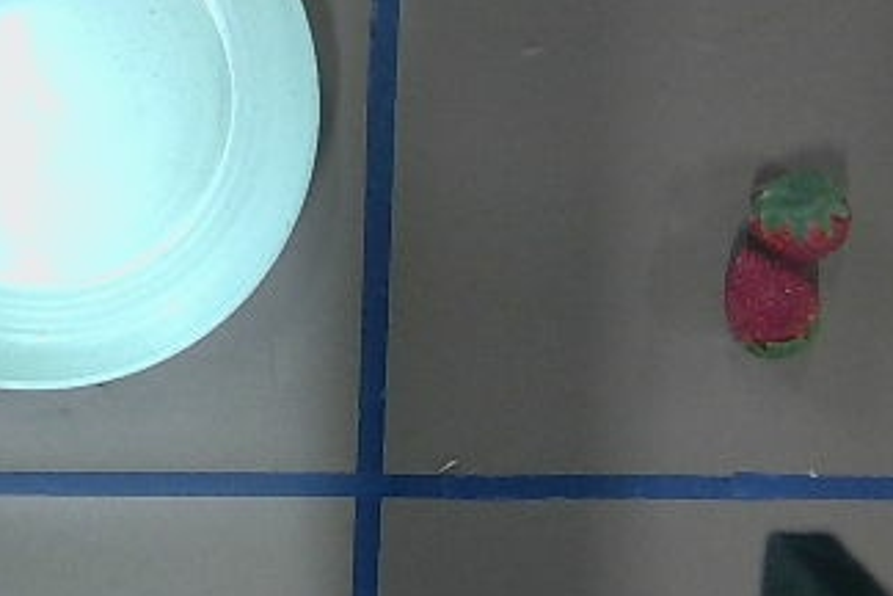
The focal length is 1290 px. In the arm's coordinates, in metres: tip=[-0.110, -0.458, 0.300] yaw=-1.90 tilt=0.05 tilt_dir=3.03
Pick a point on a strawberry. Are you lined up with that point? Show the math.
Strawberry: at (797, 219)
Spot straight below the gripper: (320, 143)
Gap right in the picture ≈ 0.160 m
Gap up in the picture ≈ -0.025 m
Picture right, in the arm's axes = (cos(yaw), sin(yaw)) = (cos(-1.90), sin(-1.90)) = (-0.323, -0.946)
Picture up, in the arm's axes = (-sin(yaw), cos(yaw)) = (0.946, -0.323)
Move = gap right × picture right + gap up × picture up = 0.160 × (-0.323, -0.946) + (-0.025) × (0.946, -0.323) = (-0.075, -0.143) m
New position = tip + move = (-0.110, -0.458) + (-0.075, -0.143) = (-0.185, -0.601) m
Distance to move = √((-0.075)² + (-0.143)²) = 0.161 m
Lined up (within 0.02 m)? 0.161 ≥ 0.02, so no
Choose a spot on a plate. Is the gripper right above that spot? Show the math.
Plate: at (20, 62)
Spot straight below the gripper: (320, 143)
Gap right in the picture ≈ -0.101 m
Gap up in the picture ≈ 0.030 m
Picture right, in the arm's axes = (cos(yaw), sin(yaw)) = (cos(-1.90), sin(-1.90)) = (-0.323, -0.946)
Picture up, in the arm's axes = (-sin(yaw), cos(yaw)) = (0.946, -0.323)
Move = gap right × picture right + gap up × picture up = -0.101 × (-0.323, -0.946) + 0.030 × (0.946, -0.323) = (0.061, 0.086) m
New position = tip + move = (-0.110, -0.458) + (0.061, 0.086) = (-0.049, -0.372) m
Distance to move = √(0.061² + 0.086²) = 0.105 m
Lined up (within 0.02 m)? 0.105 ≥ 0.02, so no
